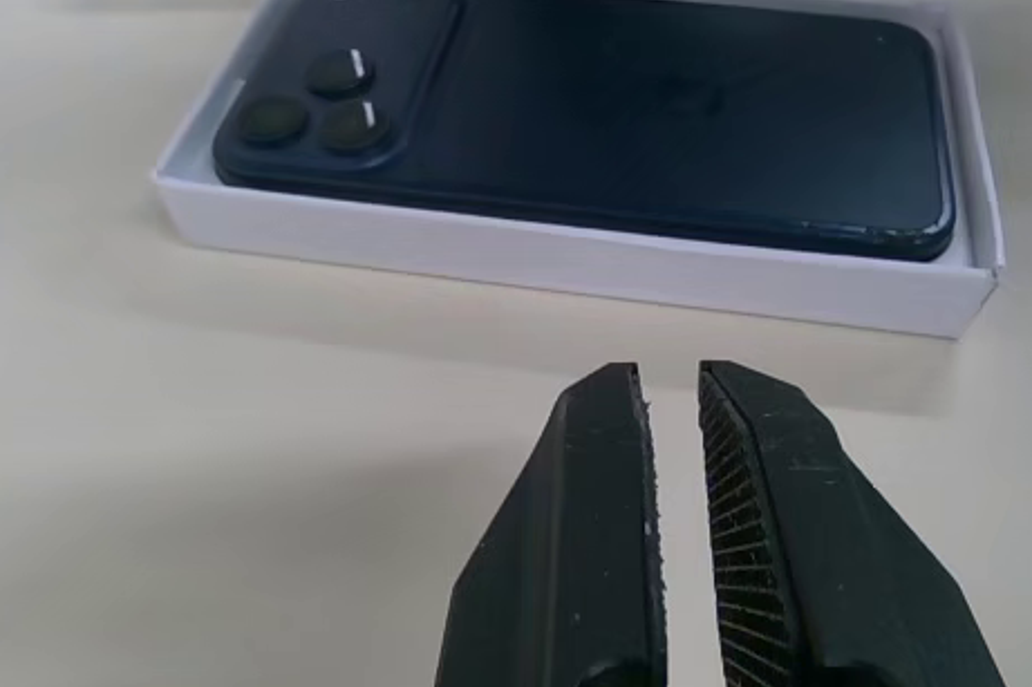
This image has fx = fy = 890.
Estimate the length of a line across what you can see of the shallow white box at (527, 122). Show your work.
True size ≈ 18.1 cm
Endpoints: (213, 85), (991, 178)
Apparent size = √((991 - 213)² + (178 - 85)²) = 784 px
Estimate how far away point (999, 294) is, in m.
0.193
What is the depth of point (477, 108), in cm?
20.3
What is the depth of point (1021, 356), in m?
0.183
